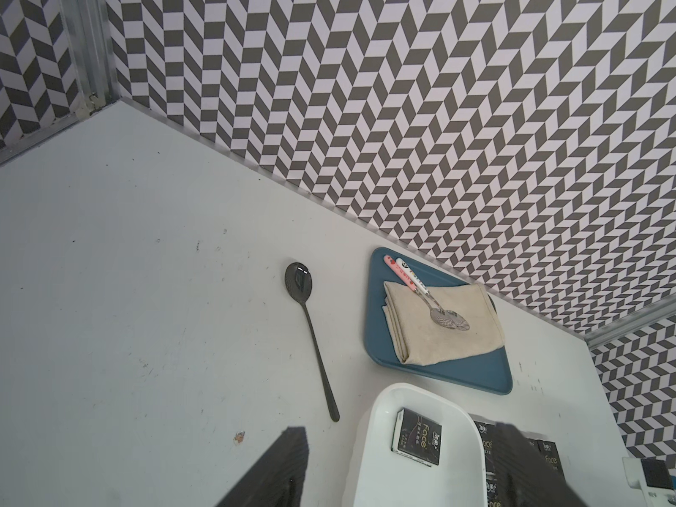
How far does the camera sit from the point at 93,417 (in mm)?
284

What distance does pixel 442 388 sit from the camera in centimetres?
43.8

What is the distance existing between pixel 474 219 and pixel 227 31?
0.491m

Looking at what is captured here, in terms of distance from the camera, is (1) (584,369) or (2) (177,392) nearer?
(2) (177,392)

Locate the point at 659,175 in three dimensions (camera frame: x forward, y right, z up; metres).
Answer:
(0.419, 0.560, 0.131)

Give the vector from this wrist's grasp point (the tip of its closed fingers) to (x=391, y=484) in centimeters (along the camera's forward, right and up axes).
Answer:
(23.5, 5.1, -20.8)

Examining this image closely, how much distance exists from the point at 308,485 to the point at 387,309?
24.7 cm

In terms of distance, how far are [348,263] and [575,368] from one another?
2.098 feet

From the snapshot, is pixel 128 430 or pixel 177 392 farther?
pixel 177 392

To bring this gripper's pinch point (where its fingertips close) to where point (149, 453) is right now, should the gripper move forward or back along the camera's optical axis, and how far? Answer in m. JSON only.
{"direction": "forward", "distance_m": 0.190}

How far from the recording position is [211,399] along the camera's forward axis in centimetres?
32.1

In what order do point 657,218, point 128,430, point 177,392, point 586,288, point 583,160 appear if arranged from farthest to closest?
point 586,288, point 657,218, point 583,160, point 177,392, point 128,430

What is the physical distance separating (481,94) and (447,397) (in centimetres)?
44.5

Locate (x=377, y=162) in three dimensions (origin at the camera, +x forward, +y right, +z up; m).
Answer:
(0.505, 0.075, 0.151)

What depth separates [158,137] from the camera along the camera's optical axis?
18.98 inches

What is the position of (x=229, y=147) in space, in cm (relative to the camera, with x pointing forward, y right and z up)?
(54.4, -18.5, 17.4)

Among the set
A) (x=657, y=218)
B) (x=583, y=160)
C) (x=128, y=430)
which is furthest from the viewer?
(x=657, y=218)

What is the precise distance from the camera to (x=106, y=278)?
35.5 cm

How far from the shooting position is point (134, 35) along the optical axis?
0.454 meters

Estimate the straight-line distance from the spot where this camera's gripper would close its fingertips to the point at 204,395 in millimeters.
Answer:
290

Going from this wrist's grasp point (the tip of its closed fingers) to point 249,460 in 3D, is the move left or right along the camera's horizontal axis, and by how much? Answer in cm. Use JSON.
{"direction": "left", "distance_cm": 10.4}

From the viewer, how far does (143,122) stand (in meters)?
0.485

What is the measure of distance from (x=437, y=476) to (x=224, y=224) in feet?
1.447

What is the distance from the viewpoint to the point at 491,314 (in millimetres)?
536

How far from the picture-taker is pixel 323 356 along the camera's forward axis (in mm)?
395

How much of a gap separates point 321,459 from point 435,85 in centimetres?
49.0
